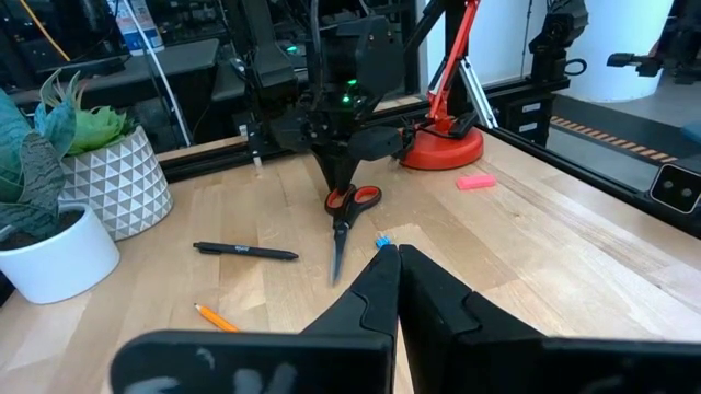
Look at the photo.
At what distance from the camera does pixel (299,82) appear in meters? 0.587m
Any idea how far pixel (10,248) is from pixel (608,151) in meters? 2.923m
Give me the range from the camera to pixel (290,303). (in meters) 0.348m
Which of pixel (307,239) and pixel (608,151) is at the greater distance from the camera? pixel (608,151)
I'd like the distance from the camera to pixel (10,248). (in meters) 0.380m
